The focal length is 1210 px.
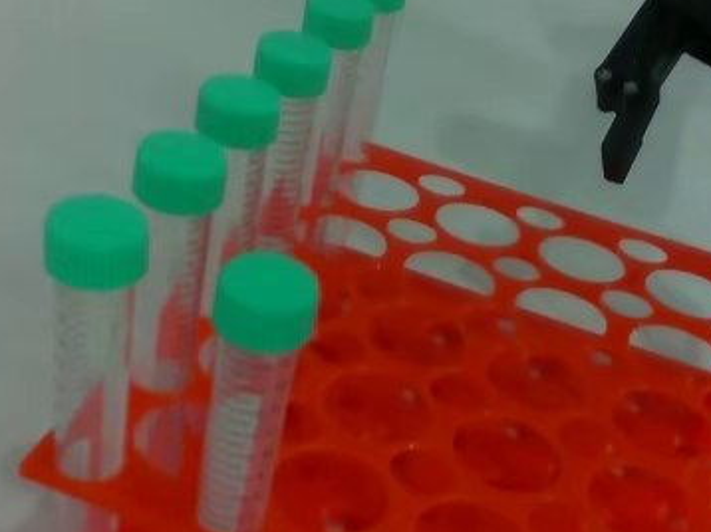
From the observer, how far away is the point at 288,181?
0.352m

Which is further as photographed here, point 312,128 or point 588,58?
point 588,58

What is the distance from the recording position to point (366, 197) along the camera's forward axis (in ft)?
1.415

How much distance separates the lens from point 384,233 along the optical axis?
1.271 feet

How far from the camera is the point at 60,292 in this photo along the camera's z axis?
248 millimetres

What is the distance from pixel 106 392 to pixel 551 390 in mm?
137

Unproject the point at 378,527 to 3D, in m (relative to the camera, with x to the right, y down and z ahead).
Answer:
(0.005, 0.062, 0.282)

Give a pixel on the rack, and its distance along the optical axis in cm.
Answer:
[557, 531], 29.4 cm

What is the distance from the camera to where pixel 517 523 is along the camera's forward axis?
0.291 metres

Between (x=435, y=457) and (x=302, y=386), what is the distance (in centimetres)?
4.1

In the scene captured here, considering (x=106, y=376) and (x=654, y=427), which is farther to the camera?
(x=654, y=427)

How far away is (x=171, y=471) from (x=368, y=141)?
0.170 metres

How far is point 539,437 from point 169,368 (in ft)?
0.326

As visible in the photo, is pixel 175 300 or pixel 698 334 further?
pixel 698 334

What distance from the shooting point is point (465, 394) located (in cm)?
33.1

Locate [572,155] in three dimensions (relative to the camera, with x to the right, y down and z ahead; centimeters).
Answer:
(10.2, -5.2, 57.6)

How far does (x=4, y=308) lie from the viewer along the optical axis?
405 mm

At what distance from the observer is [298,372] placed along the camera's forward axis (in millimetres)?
325
